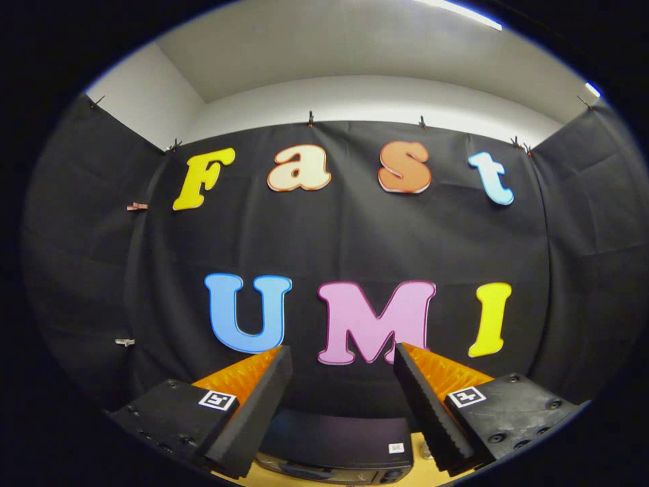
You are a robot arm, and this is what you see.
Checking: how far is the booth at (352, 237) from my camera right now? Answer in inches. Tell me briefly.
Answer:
The booth at (352, 237) appears at a camera distance of 24.1 in.
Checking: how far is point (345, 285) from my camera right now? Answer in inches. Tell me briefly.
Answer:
Point (345, 285) appears at a camera distance of 23.0 in.
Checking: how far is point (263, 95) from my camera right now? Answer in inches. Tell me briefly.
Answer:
Point (263, 95) appears at a camera distance of 44.8 in.
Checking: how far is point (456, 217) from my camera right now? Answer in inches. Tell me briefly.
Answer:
Point (456, 217) appears at a camera distance of 23.1 in.
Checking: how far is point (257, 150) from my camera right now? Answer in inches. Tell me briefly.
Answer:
Point (257, 150) appears at a camera distance of 28.1 in.
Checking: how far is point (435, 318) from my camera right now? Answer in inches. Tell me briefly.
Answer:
Point (435, 318) appears at a camera distance of 20.6 in.
